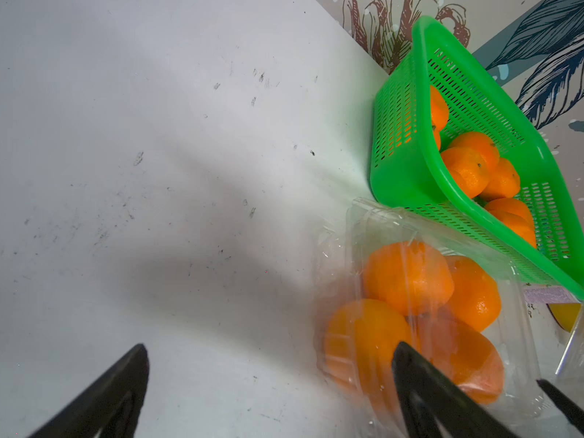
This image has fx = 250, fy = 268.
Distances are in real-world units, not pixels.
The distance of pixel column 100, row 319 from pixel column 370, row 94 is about 42.3 centimeters.
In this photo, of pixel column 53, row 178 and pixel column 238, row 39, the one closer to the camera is pixel column 53, row 178.
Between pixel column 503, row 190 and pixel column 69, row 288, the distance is 58.6 centimeters.
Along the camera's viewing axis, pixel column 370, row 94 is 39.4 centimeters out.
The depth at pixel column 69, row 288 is 13.5 centimeters.
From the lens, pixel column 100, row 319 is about 14.0 centimeters away.
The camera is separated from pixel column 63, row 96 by 15.8 centimeters.
